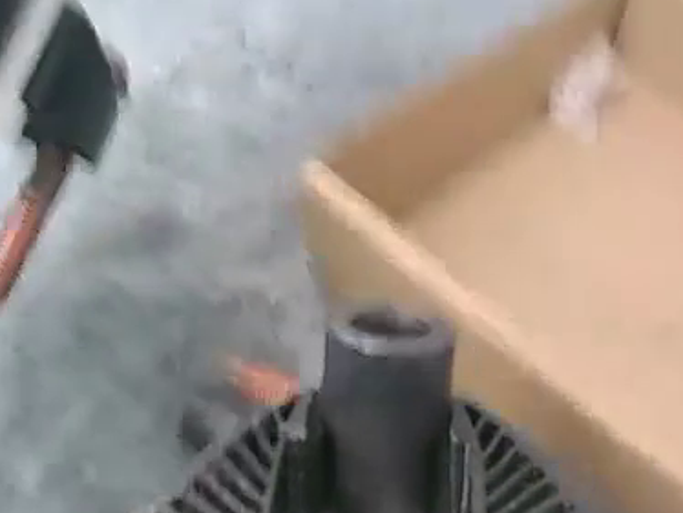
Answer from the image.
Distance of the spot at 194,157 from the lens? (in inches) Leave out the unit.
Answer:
10.6
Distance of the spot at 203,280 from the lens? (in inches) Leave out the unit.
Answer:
9.3
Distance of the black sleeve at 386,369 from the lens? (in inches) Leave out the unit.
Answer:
4.3
